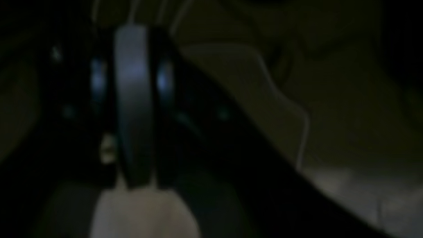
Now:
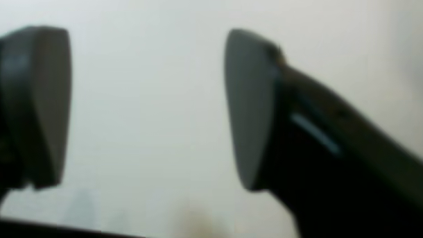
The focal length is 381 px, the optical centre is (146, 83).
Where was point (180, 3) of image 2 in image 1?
out of view
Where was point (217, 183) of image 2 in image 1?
out of view
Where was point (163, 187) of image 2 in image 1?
out of view
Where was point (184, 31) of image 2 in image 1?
out of view
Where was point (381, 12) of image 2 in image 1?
out of view
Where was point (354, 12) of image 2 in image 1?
out of view
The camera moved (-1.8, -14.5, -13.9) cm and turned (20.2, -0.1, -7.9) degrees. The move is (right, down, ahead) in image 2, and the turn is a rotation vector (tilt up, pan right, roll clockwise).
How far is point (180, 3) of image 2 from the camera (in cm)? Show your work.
In image 1: out of view, so can't triangulate
Estimated depth ~ 22.6 cm
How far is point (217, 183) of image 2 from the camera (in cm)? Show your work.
In image 1: out of view, so can't triangulate
Estimated depth ~ 21.9 cm
